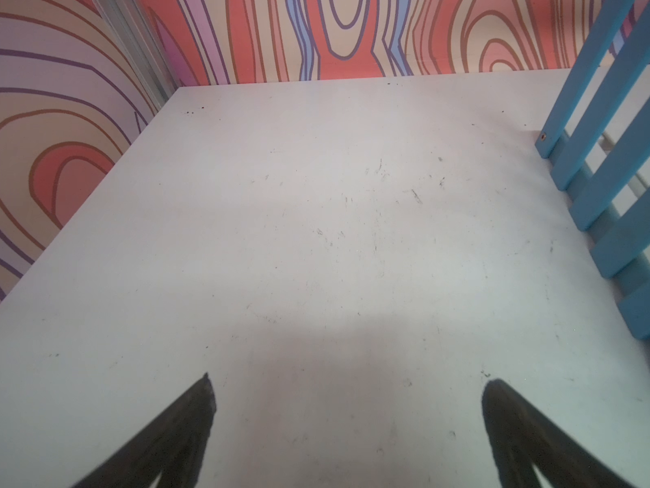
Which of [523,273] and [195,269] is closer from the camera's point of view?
[523,273]

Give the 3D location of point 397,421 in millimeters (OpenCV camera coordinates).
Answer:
(37, 85, 139)

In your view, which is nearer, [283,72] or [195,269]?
[195,269]

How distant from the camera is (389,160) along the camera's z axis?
25.6cm

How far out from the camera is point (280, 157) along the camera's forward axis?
0.279 meters

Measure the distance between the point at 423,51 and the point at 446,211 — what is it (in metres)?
0.264

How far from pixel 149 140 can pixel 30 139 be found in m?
0.094

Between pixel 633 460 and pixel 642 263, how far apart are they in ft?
0.309

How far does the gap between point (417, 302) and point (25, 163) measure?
37.2 cm

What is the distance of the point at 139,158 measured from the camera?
12.03 inches

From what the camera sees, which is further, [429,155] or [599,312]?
[429,155]

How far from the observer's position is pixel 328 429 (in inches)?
5.57

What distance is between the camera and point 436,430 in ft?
0.439

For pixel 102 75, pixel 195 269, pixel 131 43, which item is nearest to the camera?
pixel 195 269

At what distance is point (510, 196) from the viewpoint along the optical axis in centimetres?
21.1

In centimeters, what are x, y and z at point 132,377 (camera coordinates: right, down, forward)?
(-11.4, 7.4, 17.2)

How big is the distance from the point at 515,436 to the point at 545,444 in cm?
1.3

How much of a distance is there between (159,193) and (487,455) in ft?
1.005

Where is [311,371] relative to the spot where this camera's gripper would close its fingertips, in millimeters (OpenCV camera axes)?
(-15, 20, 63)

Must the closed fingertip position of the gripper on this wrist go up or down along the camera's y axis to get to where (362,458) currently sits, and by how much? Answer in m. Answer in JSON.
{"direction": "down", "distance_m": 0.048}

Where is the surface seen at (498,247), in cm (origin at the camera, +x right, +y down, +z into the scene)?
(12.5, 0.2, 18.7)

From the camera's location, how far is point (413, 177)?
0.238 m

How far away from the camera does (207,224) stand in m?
0.238

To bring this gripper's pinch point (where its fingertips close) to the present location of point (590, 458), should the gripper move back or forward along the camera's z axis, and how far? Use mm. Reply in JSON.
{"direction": "back", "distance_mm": 40}

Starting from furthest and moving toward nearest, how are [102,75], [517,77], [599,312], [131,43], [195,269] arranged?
[131,43] → [102,75] → [517,77] → [195,269] → [599,312]

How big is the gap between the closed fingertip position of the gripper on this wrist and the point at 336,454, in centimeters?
6.2

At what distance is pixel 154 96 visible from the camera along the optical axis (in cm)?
41.6
